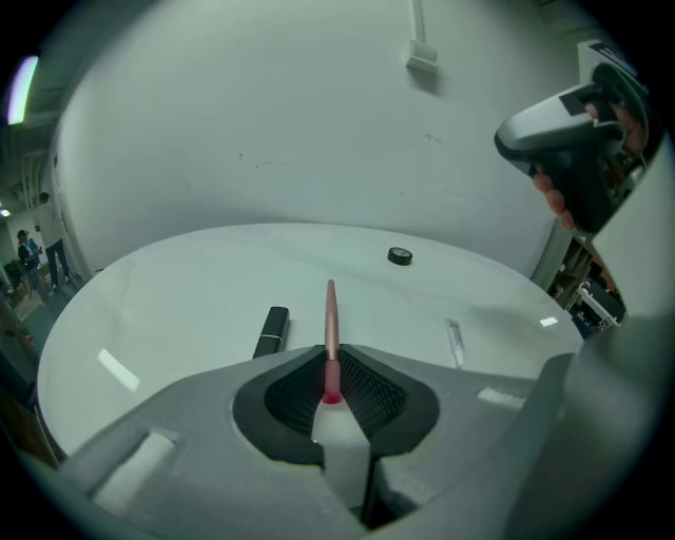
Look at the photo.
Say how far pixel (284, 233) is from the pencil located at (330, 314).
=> 31.8 centimetres
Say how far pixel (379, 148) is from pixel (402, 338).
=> 49.0 centimetres
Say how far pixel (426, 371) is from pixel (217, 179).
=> 66.9 centimetres
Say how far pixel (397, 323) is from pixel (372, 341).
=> 4.3 centimetres
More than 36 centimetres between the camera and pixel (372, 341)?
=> No
